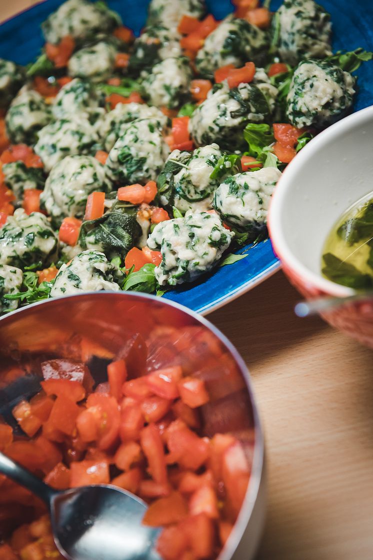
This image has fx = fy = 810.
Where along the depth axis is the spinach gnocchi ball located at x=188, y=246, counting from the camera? 41.9 centimetres
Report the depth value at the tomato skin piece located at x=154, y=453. 34.5 centimetres
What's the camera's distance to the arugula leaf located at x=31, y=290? 46.0 centimetres
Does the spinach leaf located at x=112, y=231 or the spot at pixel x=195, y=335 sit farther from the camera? the spinach leaf located at x=112, y=231
